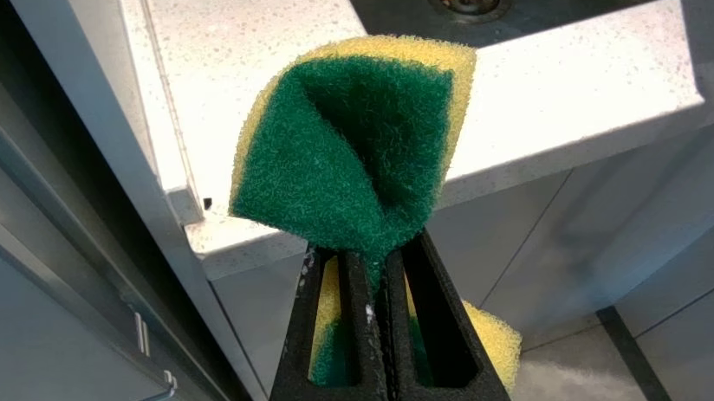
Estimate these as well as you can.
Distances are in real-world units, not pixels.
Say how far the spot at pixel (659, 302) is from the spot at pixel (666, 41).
I'd say 70.7 cm.
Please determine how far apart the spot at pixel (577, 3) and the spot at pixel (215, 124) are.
roughly 62.0 cm
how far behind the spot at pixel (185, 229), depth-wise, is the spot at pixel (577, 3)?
Roughly 46.1 cm.
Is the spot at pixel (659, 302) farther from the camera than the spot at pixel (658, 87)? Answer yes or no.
Yes.
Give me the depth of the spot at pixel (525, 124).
Around 39.3 cm.
